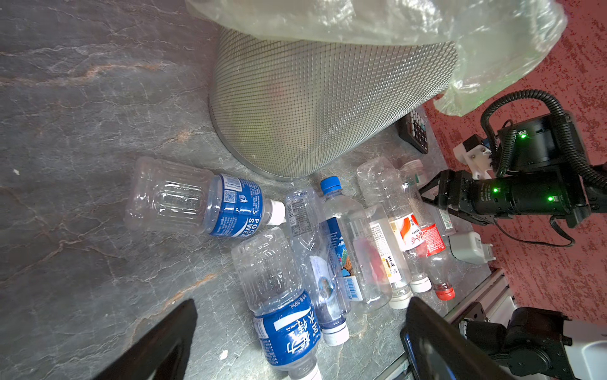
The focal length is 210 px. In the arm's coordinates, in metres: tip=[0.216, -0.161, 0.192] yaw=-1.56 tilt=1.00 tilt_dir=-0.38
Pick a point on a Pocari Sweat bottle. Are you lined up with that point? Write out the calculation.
Pocari Sweat bottle: at (285, 322)
Spot straight below the gripper: (218, 299)
Offset right in the picture ≈ 0.054 m
Offset up in the picture ≈ -0.019 m
Picture right, in the arm's axes = (cos(yaw), sin(yaw)) = (cos(-1.56), sin(-1.56)) = (0.011, -1.000)
Picture up, in the arm's axes = (-sin(yaw), cos(yaw)) = (1.000, 0.011)
Move = offset right × picture right + offset up × picture up = 0.054 × (0.011, -1.000) + (-0.019) × (1.000, 0.011) = (-0.018, -0.054) m
Goal = tip + move = (0.216, -0.161) + (-0.018, -0.054) = (0.198, -0.215) m
Distance to move = √((-0.018)² + (-0.054)²) = 0.057 m
Lined up (within 0.02 m)? 0.057 ≥ 0.02, so no
